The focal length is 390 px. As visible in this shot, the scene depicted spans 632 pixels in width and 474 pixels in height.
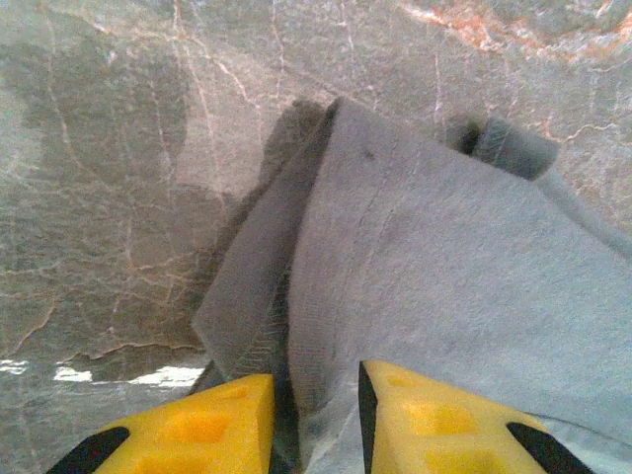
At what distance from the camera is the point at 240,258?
9.5 cm

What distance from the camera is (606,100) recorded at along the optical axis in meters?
0.14

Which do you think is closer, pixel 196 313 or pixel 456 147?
pixel 196 313

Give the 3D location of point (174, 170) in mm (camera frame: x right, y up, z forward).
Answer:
(-31, 15, 87)

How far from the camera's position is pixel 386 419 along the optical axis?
6.5cm

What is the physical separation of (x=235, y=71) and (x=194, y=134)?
0.056 ft

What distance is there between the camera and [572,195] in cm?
14.8

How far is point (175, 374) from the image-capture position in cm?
10.2

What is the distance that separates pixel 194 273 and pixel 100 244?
22mm

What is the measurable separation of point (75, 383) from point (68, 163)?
0.171ft

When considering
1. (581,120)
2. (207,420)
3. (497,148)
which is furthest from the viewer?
(581,120)

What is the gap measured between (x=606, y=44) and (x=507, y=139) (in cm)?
6.6

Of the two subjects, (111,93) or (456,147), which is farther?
(456,147)

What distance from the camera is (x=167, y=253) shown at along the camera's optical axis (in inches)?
3.63

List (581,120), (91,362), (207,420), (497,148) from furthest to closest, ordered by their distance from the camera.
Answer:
(581,120) → (497,148) → (91,362) → (207,420)

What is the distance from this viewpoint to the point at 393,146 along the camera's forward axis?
0.10 m

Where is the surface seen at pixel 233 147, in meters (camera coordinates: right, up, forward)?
(-0.018, 0.021, 0.091)

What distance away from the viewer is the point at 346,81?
98 millimetres

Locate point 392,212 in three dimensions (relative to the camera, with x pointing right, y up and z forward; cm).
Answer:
(2.1, 0.7, 10.2)

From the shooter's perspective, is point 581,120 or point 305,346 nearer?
point 305,346

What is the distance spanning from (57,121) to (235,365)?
6.8cm

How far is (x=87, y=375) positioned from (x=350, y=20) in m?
0.11

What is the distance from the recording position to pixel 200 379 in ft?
0.35
